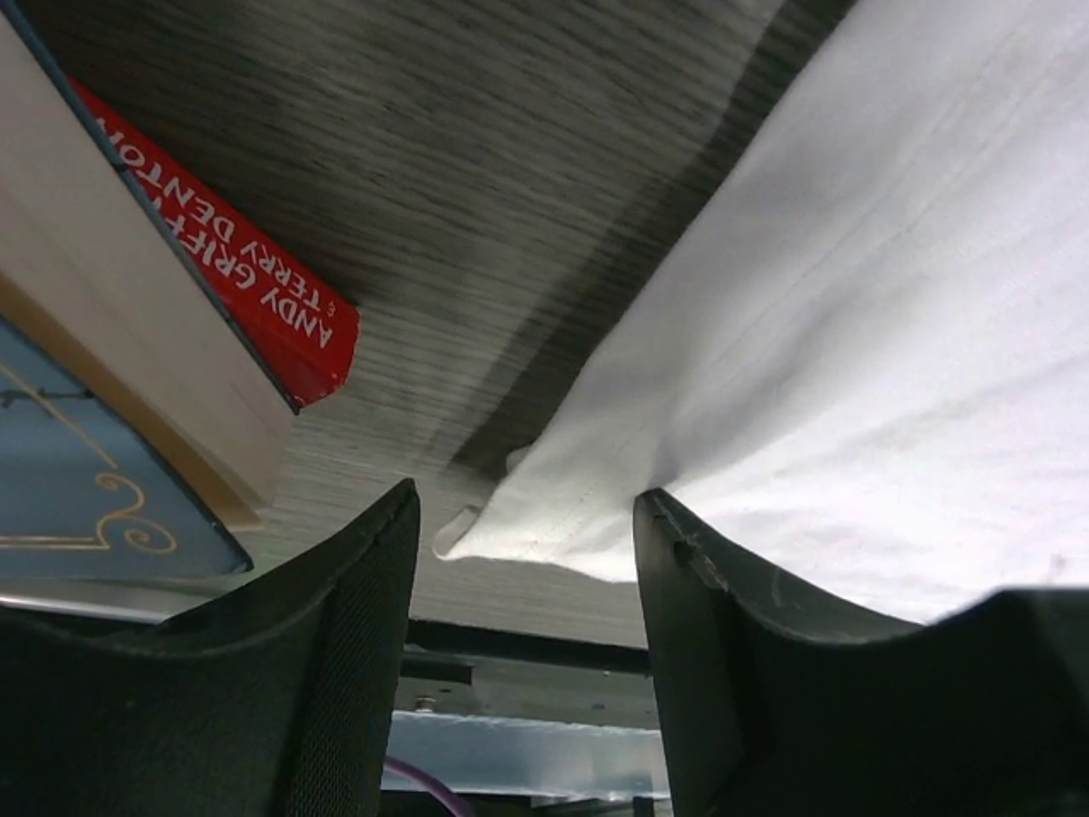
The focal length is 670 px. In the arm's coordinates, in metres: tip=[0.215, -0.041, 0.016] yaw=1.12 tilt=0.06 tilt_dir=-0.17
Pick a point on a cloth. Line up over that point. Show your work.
Cloth: pixel (844, 370)
Spot straight below the gripper: (531, 494)
Error right in the picture: about 0.056 m
Error up in the picture: about 0.040 m
Picture right, in the arm's axes = (cos(yaw), sin(yaw)) = (cos(1.12), sin(1.12)) = (0.436, 0.900)
Picture up, in the arm's axes = (-sin(yaw), cos(yaw)) = (-0.900, 0.436)
Move = error right * picture right + error up * picture up = 0.056 * (0.436, 0.900) + 0.040 * (-0.900, 0.436) = (-0.012, 0.068) m
Goal = tip + move = (0.215, -0.041) + (-0.012, 0.068) = (0.203, 0.027) m
Distance to move = sqrt((-0.012)^2 + 0.068^2) = 0.069 m
Lined up before the move (within 0.02 m)? 0.069 >= 0.02, so no
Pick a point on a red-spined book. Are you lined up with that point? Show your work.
Red-spined book: pixel (300, 324)
Spot straight below the gripper: (531, 494)
Error right in the picture: about -0.033 m
Error up in the picture: about 0.059 m
Picture right, in the arm's axes = (cos(yaw), sin(yaw)) = (cos(1.12), sin(1.12)) = (0.436, 0.900)
Picture up, in the arm's axes = (-sin(yaw), cos(yaw)) = (-0.900, 0.436)
Move = error right * picture right + error up * picture up = -0.033 * (0.436, 0.900) + 0.059 * (-0.900, 0.436) = (-0.067, -0.004) m
Goal = tip + move = (0.215, -0.041) + (-0.067, -0.004) = (0.148, -0.045) m
Distance to move = sqrt((-0.067)^2 + (-0.004)^2) = 0.067 m
Lined up (within 0.02 m)? 0.067 >= 0.02, so no
